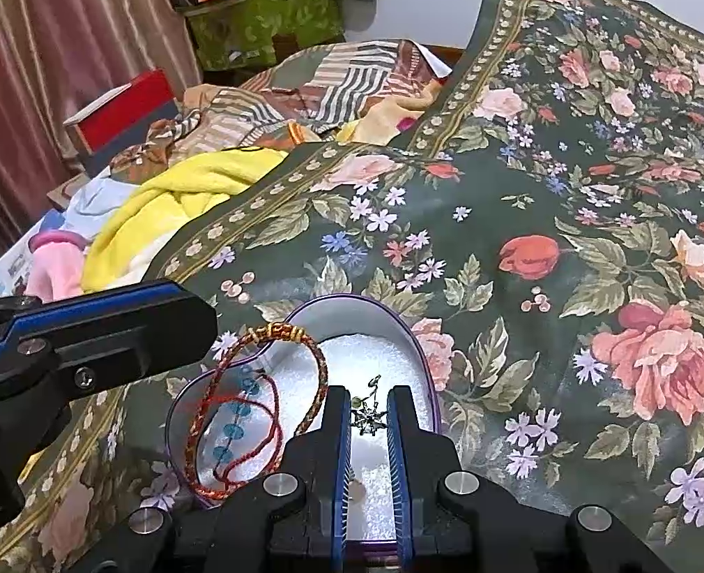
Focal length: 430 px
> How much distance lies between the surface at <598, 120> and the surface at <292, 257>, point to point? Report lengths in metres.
About 0.402 metres.
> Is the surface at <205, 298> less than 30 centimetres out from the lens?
Yes.
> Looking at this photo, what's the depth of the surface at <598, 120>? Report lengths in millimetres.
About 408 millimetres.
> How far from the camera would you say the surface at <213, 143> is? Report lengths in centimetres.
About 68.3 centimetres.
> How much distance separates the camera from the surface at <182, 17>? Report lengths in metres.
About 1.334 metres.
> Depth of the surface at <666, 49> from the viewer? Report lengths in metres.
About 0.430 metres.
